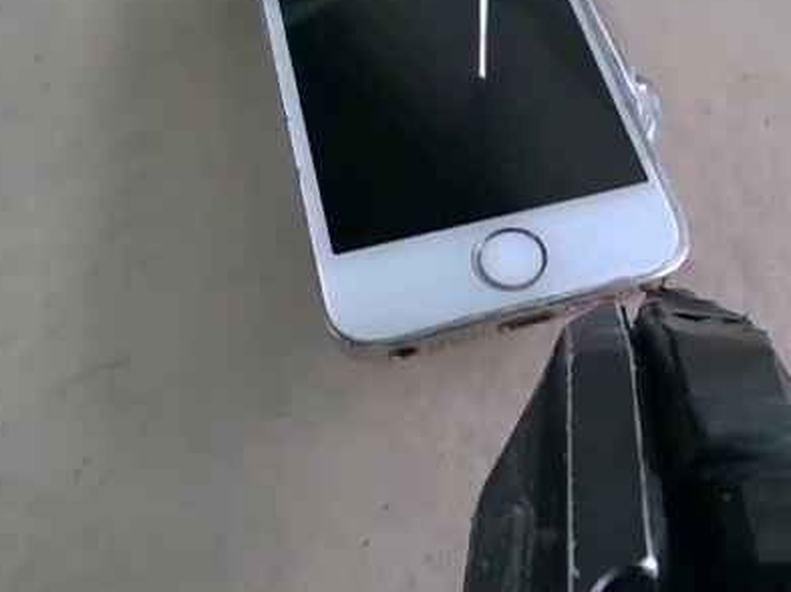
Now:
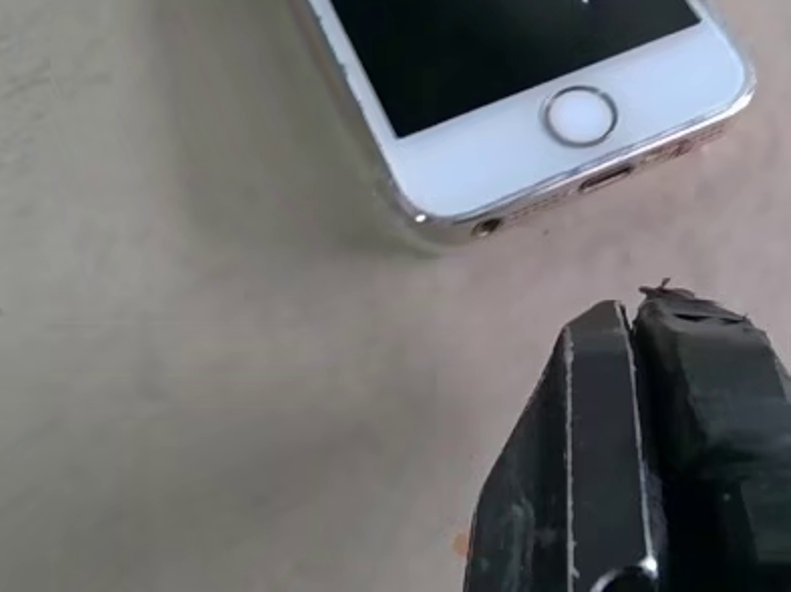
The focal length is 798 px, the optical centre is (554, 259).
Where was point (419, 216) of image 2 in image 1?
moved
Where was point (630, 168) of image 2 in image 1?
moved
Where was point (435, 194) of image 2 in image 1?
moved
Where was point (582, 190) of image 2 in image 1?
moved
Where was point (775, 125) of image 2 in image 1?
out of view
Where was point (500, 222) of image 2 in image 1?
moved
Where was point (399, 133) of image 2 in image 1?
moved
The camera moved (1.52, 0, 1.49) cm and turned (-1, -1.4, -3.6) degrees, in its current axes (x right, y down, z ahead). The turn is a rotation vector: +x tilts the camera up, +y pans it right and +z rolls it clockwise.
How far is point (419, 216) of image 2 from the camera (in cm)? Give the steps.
Same point in image 1: it moved, so can't triangulate
Depth ≈ 11.5 cm
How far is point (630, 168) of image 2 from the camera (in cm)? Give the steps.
Same point in image 1: it moved, so can't triangulate
Depth ≈ 12.7 cm
